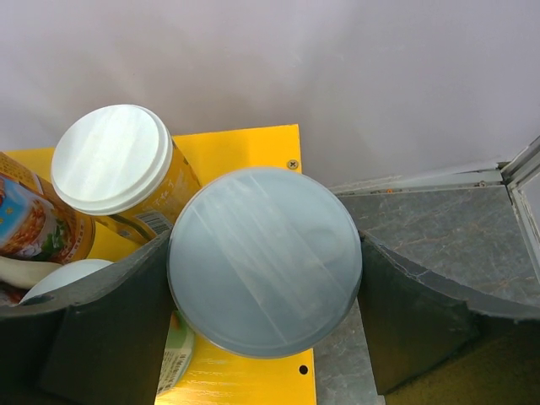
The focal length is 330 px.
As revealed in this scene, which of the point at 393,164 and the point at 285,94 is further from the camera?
the point at 393,164

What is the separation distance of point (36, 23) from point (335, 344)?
53.2cm

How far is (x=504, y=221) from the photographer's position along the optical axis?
0.552 metres

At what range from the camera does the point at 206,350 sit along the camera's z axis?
0.197 meters

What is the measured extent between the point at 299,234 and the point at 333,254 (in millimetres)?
14

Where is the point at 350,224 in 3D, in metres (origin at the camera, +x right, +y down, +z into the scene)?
(0.030, 0.008, 0.123)

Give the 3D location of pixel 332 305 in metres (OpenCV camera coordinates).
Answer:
(0.022, 0.036, 0.117)

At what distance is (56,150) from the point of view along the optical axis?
0.177m

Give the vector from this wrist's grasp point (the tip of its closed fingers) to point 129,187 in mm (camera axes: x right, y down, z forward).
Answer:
(-68, -25, 14)

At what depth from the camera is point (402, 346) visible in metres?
0.092

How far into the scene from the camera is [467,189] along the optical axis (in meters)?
0.583

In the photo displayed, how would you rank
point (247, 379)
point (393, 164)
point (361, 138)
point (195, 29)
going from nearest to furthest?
point (247, 379) → point (195, 29) → point (361, 138) → point (393, 164)

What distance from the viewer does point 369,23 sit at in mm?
309

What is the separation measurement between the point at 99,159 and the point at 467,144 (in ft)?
1.773

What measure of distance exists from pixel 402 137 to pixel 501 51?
0.157 meters

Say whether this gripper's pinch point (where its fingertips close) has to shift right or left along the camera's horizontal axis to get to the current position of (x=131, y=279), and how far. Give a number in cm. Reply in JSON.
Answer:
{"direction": "left", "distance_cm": 3.7}

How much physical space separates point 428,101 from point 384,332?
39.1 centimetres

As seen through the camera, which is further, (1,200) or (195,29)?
(195,29)

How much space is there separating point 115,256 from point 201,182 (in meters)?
0.079

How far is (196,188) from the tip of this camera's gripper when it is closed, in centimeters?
8.6

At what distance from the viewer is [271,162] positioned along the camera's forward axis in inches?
9.62

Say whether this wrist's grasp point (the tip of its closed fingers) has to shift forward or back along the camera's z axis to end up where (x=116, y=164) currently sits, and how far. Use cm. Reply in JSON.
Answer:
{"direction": "forward", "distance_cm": 1.9}

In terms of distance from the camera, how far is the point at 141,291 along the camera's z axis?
0.100 m

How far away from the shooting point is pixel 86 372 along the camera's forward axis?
7.1cm

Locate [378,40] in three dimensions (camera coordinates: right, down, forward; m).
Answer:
(0.108, -0.163, 0.326)

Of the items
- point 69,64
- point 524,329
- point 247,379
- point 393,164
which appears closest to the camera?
point 524,329

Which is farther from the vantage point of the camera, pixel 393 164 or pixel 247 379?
pixel 393 164
